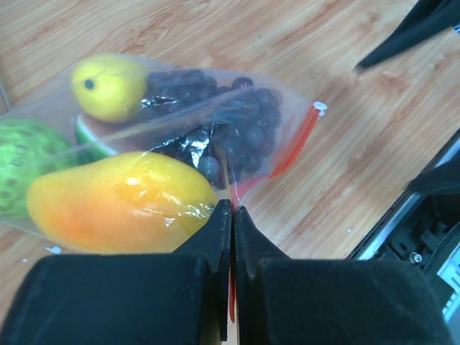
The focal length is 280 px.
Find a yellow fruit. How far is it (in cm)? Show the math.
Pixel: (108, 86)
Edge pixels: (72, 74), (140, 100)
Apparent size = √((140 - 72)² + (100 - 74)²) = 73 px
Actual size ≈ 6.1 cm
Depth = focal length × actual size / apparent size = 280 × 6.1 / 73 = 23.4 cm
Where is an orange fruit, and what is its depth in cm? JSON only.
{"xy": [121, 201], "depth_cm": 15.0}
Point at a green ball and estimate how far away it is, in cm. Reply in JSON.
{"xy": [21, 165], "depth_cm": 18.7}
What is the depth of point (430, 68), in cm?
41.6
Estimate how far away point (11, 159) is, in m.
0.186
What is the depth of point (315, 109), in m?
0.361
